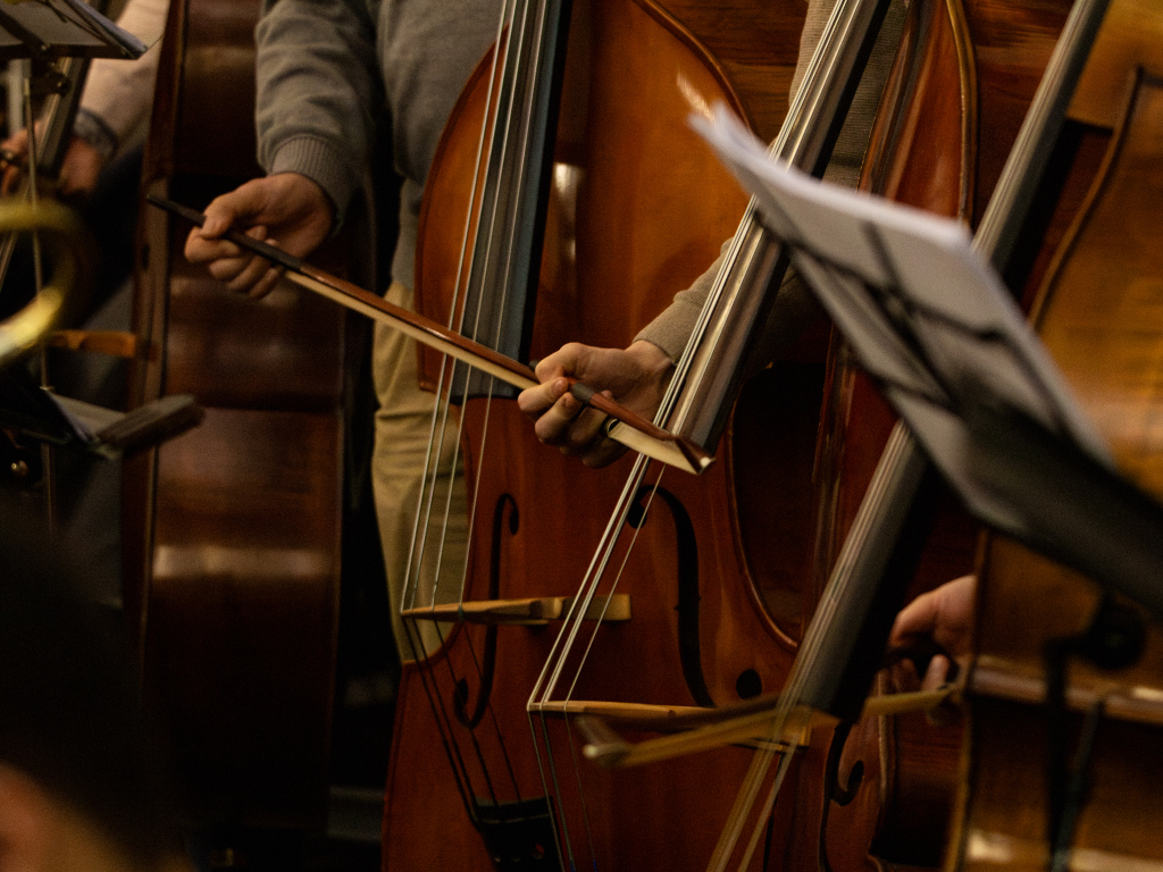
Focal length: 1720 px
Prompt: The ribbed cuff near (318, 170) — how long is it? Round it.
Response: It comes to about 9 cm.

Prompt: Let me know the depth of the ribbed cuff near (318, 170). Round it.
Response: Around 190 cm.

